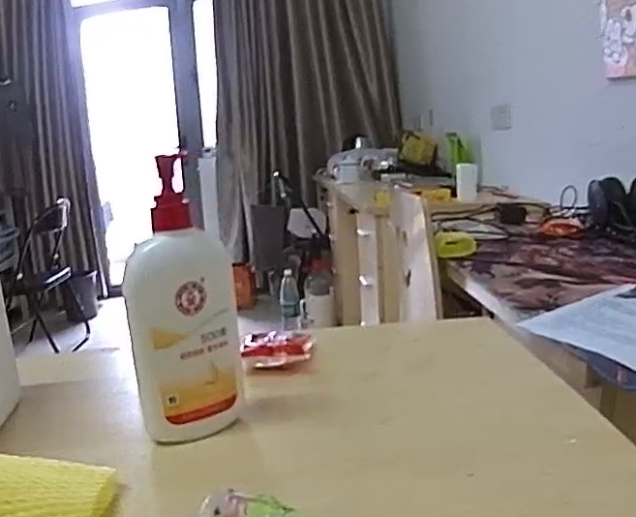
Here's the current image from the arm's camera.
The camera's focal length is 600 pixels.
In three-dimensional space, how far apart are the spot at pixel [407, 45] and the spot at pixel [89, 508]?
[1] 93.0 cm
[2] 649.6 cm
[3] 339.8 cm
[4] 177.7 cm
[3] 339.8 cm
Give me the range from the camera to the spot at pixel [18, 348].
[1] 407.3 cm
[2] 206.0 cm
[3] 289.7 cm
[3] 289.7 cm
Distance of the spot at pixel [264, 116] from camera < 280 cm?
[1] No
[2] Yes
[1] No
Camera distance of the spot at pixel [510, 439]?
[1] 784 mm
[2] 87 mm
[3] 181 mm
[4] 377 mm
[4] 377 mm
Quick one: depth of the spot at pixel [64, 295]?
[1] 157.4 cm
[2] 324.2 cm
[2] 324.2 cm
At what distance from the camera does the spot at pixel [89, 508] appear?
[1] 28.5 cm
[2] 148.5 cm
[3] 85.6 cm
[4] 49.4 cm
[1] 28.5 cm
